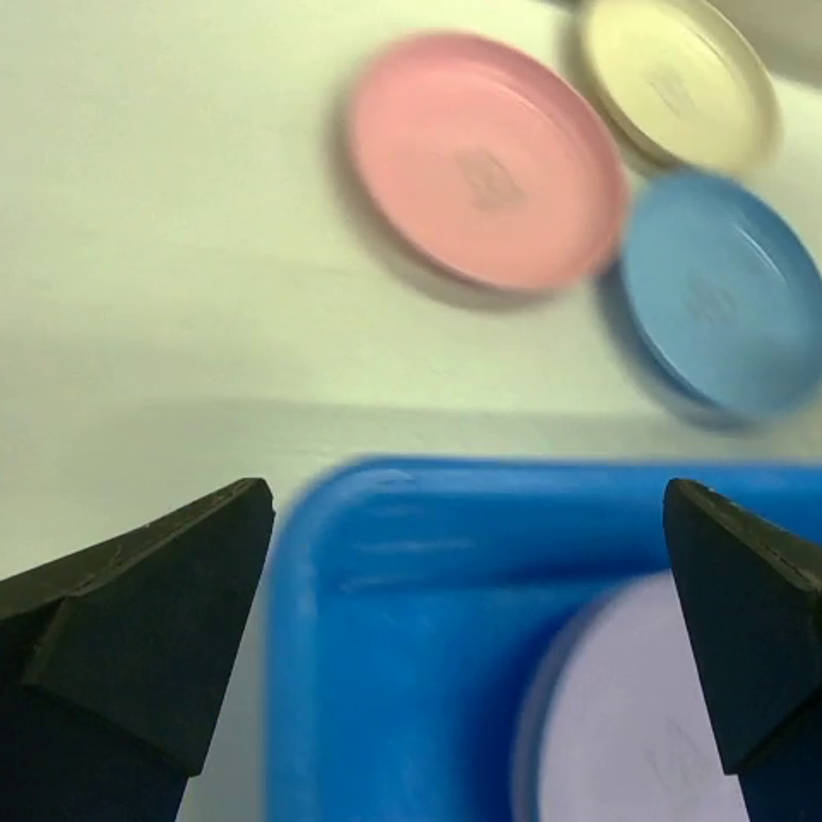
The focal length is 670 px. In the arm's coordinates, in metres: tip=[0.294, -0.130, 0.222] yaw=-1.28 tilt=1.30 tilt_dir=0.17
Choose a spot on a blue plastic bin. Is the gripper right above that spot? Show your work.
Blue plastic bin: pixel (427, 577)
Where the gripper would land: (324, 603)
Gap right in the image ≈ 0.048 m
Gap up in the image ≈ 0.014 m
Image right, in the arm's axes = (cos(yaw), sin(yaw)) = (cos(-1.28), sin(-1.28)) = (0.287, -0.958)
Image up, in the arm's axes = (-sin(yaw), cos(yaw)) = (0.958, 0.287)
Move = gap right × image right + gap up × image up = 0.048 × (0.287, -0.958) + 0.014 × (0.958, 0.287) = (0.027, -0.042) m
Target = tip + move = (0.294, -0.130) + (0.027, -0.042) = (0.321, -0.172) m
Distance to move = √(0.027² + (-0.042)²) = 0.050 m
Lined up (within 0.02 m)? 0.050 ≥ 0.02, so no
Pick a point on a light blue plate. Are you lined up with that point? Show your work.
Light blue plate: pixel (728, 300)
Where the gripper would land: (324, 603)
Gap right in the image ≈ 0.286 m
Gap up in the image ≈ 0.240 m
Image right, in the arm's axes = (cos(yaw), sin(yaw)) = (cos(-1.28), sin(-1.28)) = (0.287, -0.958)
Image up, in the arm's axes = (-sin(yaw), cos(yaw)) = (0.958, 0.287)
Move = gap right × image right + gap up × image up = 0.286 × (0.287, -0.958) + 0.240 × (0.958, 0.287) = (0.312, -0.205) m
Target = tip + move = (0.294, -0.130) + (0.312, -0.205) = (0.606, -0.335) m
Distance to move = √(0.312² + (-0.205)²) = 0.373 m
Lined up (within 0.02 m)? 0.373 ≥ 0.02, so no
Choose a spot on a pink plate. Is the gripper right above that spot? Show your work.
Pink plate: pixel (482, 154)
Where the gripper would land: (324, 603)
Gap right in the image ≈ 0.078 m
Gap up in the image ≈ 0.305 m
Image right, in the arm's axes = (cos(yaw), sin(yaw)) = (cos(-1.28), sin(-1.28)) = (0.287, -0.958)
Image up, in the arm's axes = (-sin(yaw), cos(yaw)) = (0.958, 0.287)
Move = gap right × image right + gap up × image up = 0.078 × (0.287, -0.958) + 0.305 × (0.958, 0.287) = (0.315, 0.013) m
Target = tip + move = (0.294, -0.130) + (0.315, 0.013) = (0.609, -0.117) m
Distance to move = √(0.315² + 0.013²) = 0.315 m
Lined up (within 0.02 m)? 0.315 ≥ 0.02, so no
